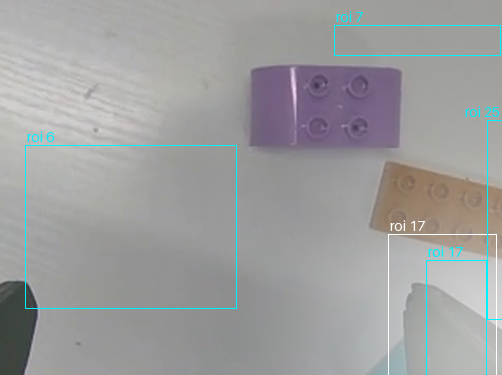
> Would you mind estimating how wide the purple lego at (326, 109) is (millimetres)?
about 31 millimeters
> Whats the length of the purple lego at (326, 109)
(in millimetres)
about 59 millimeters
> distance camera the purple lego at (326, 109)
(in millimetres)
about 253 millimeters
